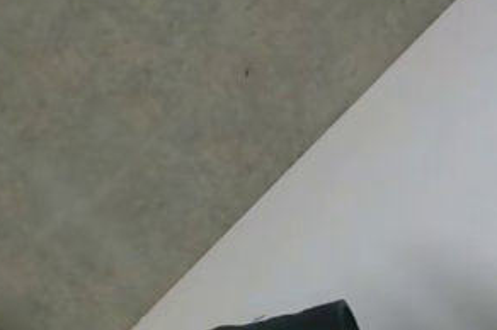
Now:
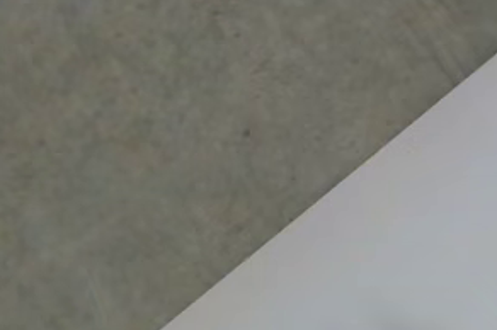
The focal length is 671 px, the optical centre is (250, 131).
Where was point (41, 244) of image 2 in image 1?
[55, 204]
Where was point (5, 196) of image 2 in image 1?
[13, 161]
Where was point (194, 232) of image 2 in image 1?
[206, 176]
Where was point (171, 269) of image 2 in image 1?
[186, 216]
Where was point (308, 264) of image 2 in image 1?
[322, 192]
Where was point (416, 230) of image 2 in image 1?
[426, 141]
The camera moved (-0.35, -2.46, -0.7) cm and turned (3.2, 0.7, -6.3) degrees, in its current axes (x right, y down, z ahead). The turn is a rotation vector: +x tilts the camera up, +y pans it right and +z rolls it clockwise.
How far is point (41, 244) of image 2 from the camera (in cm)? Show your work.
Match in image 1: (55, 204)
Lens distortion: small
Corrected for the turn = (55, 204) rotated by (-3.2, -0.7, 6.3) degrees = (36, 220)
Parallax in y = 220 - 244 = -24 px
Pixels from centre = 220 - 131 = 89 px
Depth = (focal length · move down - pixels from centre · move ahead) / parallax = (671 · (-2.46) - 89 · (-0.7)) / (-24) = (-1650.66 - (-62.3)) / (-24) = -1588.36 / (-24) = 66.2 cm
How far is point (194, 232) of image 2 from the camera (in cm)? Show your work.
Match in image 1: (206, 176)
Lens distortion: small
Corrected for the turn = (206, 176) rotated by (-3.2, -0.7, 6.3) degrees = (191, 208)
Parallax in y = 208 - 232 = -24 px
Pixels from centre = 208 - 131 = 77 px
Depth = (focal length · move down - pixels from centre · move ahead) / parallax = (671 · (-2.46) - 77 · (-0.7)) / (-24) = (-1650.66 - (-53.9)) / (-24) = -1596.76 / (-24) = 66.5 cm
